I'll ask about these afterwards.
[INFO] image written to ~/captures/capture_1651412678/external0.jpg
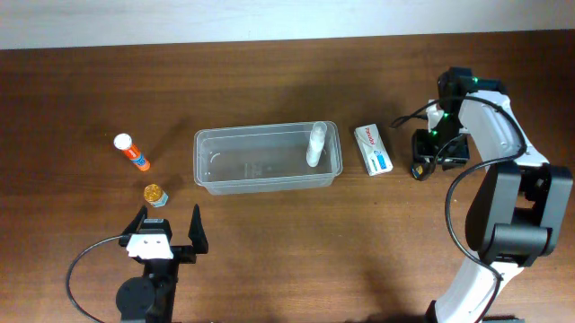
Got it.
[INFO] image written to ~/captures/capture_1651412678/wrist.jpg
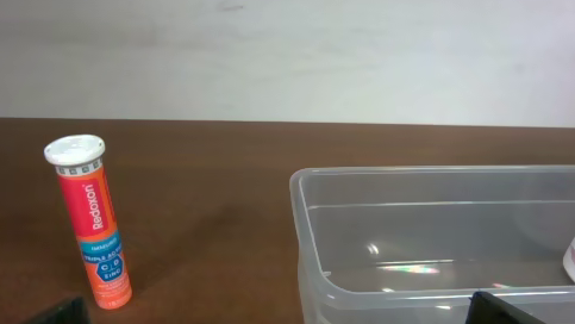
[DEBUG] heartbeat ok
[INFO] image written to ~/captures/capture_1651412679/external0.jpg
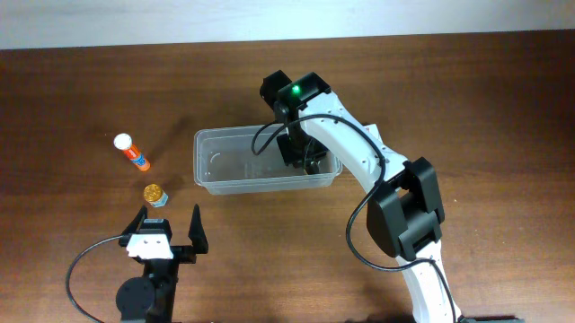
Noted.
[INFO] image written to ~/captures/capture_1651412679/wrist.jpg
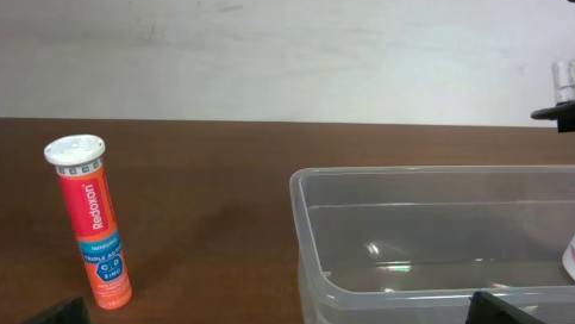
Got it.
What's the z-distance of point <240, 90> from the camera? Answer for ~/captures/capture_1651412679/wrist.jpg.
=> Looks like 608 mm.
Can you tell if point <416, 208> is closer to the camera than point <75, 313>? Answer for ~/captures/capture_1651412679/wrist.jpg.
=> Nope
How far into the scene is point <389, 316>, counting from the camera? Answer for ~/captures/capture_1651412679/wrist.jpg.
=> 209 mm from the camera.
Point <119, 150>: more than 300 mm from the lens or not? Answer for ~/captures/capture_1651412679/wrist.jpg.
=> Yep
